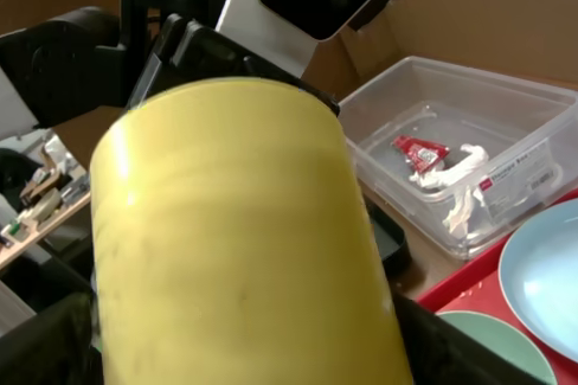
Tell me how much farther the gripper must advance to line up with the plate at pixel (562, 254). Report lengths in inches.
9.1 inches.
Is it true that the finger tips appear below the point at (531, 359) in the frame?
No.
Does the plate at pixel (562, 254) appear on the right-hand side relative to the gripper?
Yes.
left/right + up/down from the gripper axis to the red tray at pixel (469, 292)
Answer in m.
Right 0.238 meters; down 0.206 meters.
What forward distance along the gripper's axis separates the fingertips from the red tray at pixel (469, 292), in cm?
23.7 centimeters.
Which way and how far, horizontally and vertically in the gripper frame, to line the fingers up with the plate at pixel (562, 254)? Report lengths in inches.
Right 12.2 inches; down 6.0 inches.
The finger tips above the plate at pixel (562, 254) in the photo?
No.
